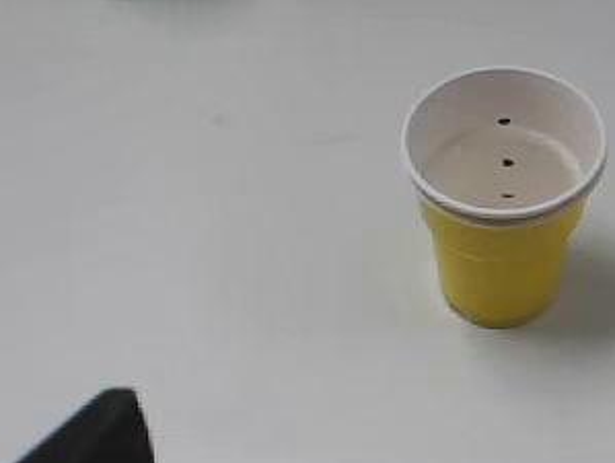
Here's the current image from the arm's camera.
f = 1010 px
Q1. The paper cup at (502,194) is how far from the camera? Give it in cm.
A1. 37.7 cm from the camera.

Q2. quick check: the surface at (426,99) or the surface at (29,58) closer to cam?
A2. That would be the surface at (426,99).

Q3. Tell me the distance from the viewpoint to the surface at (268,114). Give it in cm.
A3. I'd say 47.7 cm.

